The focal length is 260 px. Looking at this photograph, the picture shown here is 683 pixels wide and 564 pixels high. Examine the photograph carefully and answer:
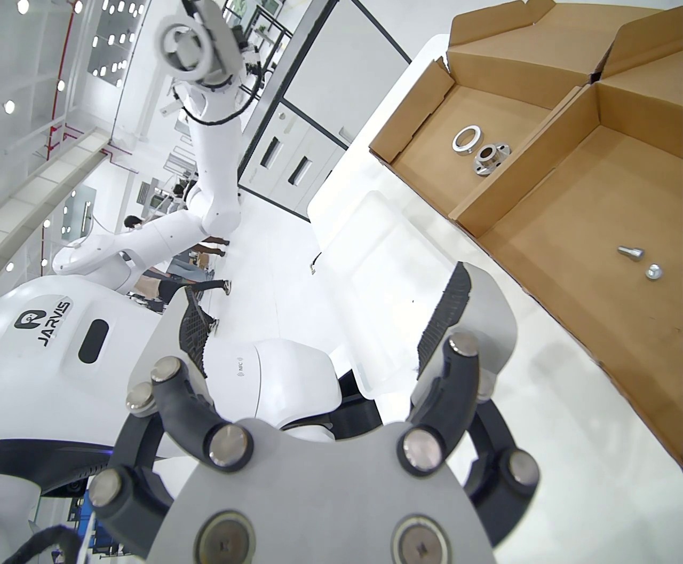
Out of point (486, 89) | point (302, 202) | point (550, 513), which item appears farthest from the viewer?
point (302, 202)

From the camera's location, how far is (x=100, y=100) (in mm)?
4749

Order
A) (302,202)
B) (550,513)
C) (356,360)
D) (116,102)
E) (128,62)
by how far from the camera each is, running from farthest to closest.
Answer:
(116,102)
(128,62)
(302,202)
(356,360)
(550,513)

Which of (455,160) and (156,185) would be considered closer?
(455,160)

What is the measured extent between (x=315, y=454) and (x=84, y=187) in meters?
7.226

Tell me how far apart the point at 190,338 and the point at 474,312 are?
0.331ft

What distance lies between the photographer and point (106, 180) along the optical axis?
17.098 feet

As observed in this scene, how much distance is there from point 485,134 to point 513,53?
0.120 m

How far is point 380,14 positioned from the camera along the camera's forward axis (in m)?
2.586

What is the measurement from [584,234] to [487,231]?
113mm

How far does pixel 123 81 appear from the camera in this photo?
4.535m

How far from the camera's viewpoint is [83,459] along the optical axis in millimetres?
292

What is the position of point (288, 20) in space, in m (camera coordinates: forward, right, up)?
(3.586, -0.532, 3.756)

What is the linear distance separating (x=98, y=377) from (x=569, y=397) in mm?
558

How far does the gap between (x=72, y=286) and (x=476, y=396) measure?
521 millimetres

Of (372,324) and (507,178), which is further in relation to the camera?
(372,324)

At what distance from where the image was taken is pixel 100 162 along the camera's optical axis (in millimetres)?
5095

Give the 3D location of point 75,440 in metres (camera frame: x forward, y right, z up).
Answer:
(0.289, -0.301, -0.203)

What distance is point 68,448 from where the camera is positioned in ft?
0.921

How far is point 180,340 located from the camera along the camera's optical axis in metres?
0.091

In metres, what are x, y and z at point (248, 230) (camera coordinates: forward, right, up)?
(4.077, -1.236, 0.675)

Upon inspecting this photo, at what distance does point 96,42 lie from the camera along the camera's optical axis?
13.364ft

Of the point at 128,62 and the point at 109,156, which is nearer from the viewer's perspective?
the point at 128,62
